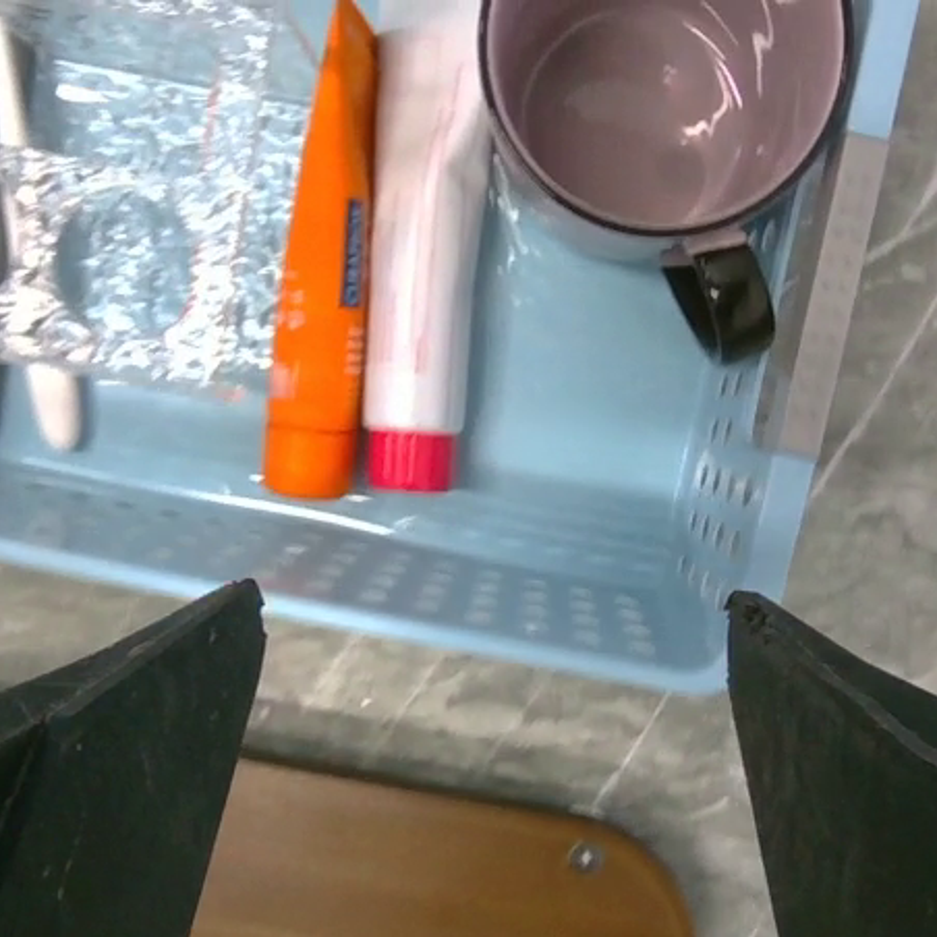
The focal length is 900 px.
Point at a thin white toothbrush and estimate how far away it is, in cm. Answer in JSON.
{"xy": [57, 392], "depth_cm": 29.8}
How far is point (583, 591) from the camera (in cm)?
29.4
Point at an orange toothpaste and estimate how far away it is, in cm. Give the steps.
Pixel: (320, 326)
Edge pixels: (287, 246), (365, 253)
Apparent size = √((365 - 287)² + (253 - 246)²) = 78 px
Actual size ≈ 2.3 cm
Distance = focal length × actual size / apparent size = 900 × 2.3 / 78 = 26.5 cm
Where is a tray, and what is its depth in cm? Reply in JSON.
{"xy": [625, 513], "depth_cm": 30.9}
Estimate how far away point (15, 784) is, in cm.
7.9
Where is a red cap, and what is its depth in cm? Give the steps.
Pixel: (411, 455)
Edge pixels: (370, 461), (455, 461)
Apparent size = 455 - 370 = 85 px
Actual size ≈ 2.7 cm
Distance = focal length × actual size / apparent size = 900 × 2.7 / 85 = 28.6 cm
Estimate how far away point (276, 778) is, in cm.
29.5
